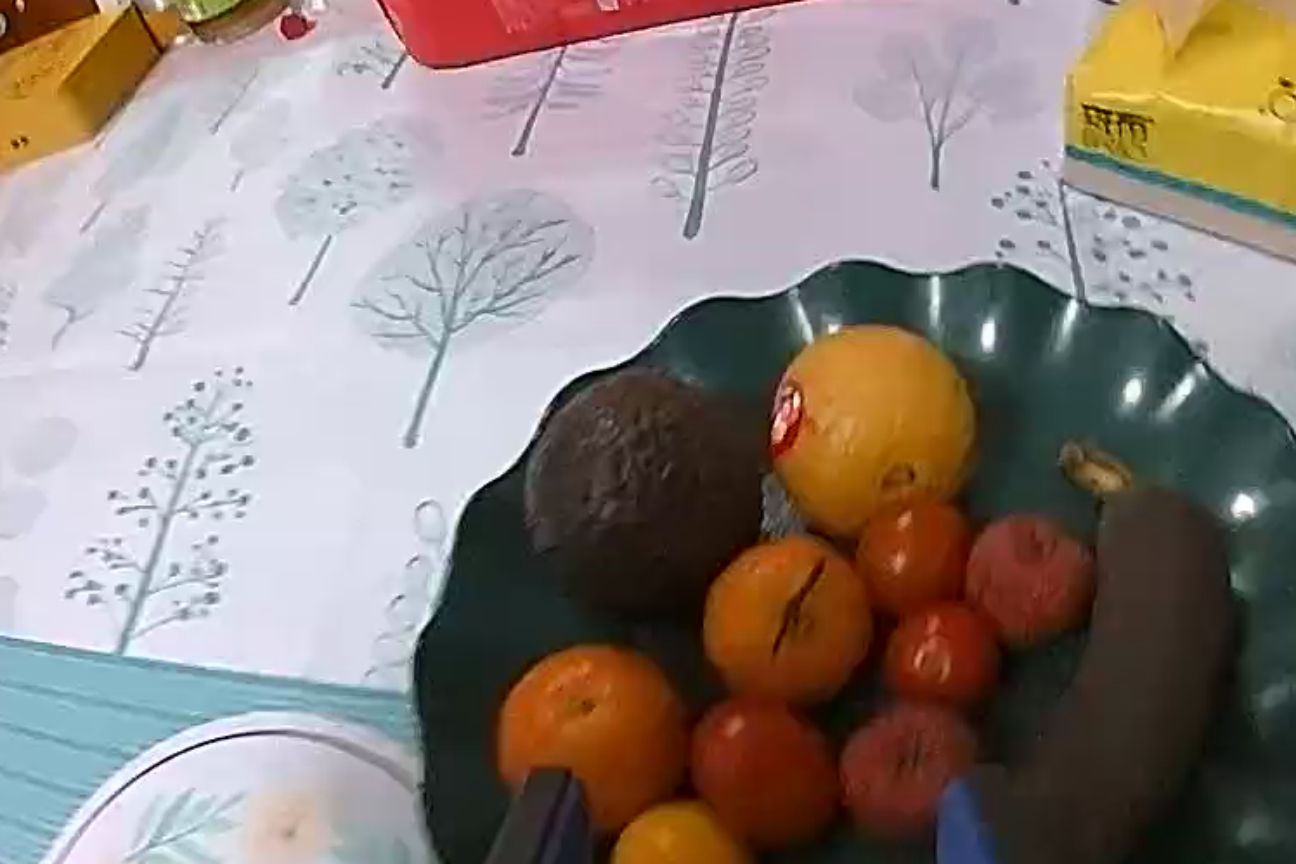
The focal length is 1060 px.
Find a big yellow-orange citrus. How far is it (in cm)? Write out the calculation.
Pixel: (875, 426)
Opposite edges: (772, 465), (970, 386)
Size in pixels = sqrt((970 - 772)^2 + (465 - 386)^2) = 213 px
Physical size: about 5.2 cm
Depth = focal length * physical size / size in pixels = 1060 * 5.2 / 213 = 25.9 cm
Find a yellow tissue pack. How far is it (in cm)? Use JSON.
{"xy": [1270, 125], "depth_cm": 28.0}
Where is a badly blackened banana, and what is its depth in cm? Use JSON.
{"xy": [1134, 660], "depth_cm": 21.8}
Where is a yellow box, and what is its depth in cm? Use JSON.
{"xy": [40, 116], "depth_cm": 51.7}
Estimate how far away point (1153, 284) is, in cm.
31.7
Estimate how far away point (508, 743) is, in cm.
23.5
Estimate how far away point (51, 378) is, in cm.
40.6
